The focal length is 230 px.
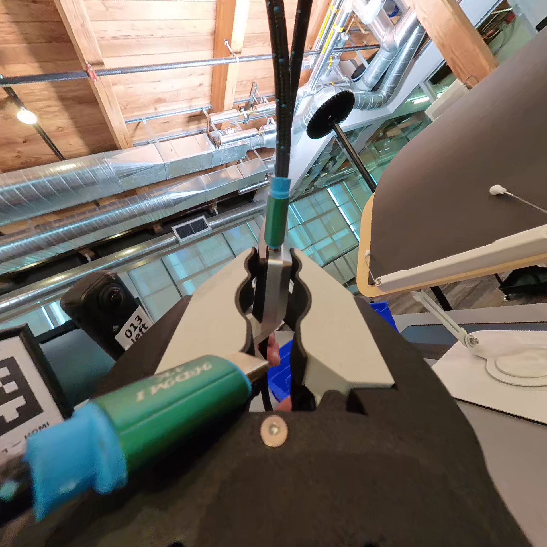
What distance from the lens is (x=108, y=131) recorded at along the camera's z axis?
2661mm

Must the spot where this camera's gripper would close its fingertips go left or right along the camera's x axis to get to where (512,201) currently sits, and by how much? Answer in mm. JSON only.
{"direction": "right", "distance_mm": 251}

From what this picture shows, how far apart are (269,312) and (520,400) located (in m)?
0.335

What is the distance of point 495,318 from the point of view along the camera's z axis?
42.4cm

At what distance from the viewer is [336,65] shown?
9.726 feet

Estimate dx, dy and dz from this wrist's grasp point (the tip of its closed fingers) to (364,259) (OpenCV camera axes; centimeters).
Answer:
(17.2, -1.1, 28.2)

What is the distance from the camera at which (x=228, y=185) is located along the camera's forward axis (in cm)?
371.0

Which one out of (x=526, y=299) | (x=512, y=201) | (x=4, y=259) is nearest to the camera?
(x=512, y=201)

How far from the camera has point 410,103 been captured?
3.695 meters

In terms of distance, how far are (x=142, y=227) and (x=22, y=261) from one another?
1814mm

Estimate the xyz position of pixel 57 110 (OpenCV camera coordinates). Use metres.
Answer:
(-2.079, -1.570, 2.208)

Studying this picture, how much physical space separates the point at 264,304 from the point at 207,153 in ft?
10.656

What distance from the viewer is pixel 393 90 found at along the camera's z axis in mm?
3062

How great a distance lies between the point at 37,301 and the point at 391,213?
17.434 ft

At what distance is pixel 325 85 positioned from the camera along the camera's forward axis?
2.896 metres

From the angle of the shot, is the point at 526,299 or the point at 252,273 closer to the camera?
the point at 252,273

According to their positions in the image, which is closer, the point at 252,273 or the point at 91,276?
the point at 252,273

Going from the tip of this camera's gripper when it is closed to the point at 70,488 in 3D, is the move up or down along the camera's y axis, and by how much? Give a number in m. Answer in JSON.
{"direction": "down", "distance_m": 0.048}

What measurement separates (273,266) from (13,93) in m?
3.102

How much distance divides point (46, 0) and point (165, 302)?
430.4 cm

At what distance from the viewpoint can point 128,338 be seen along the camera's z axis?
210 mm

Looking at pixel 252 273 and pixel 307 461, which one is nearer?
pixel 307 461

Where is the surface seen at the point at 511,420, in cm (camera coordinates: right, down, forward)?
(25.8, 15.9, 24.8)

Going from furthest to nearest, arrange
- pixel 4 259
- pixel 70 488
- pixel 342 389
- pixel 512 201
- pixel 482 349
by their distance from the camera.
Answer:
pixel 4 259 > pixel 482 349 > pixel 512 201 > pixel 342 389 > pixel 70 488

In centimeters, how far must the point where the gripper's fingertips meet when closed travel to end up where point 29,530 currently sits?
13.4

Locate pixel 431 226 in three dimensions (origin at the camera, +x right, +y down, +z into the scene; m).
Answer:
(0.221, -0.066, 0.321)

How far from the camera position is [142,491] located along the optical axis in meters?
0.041
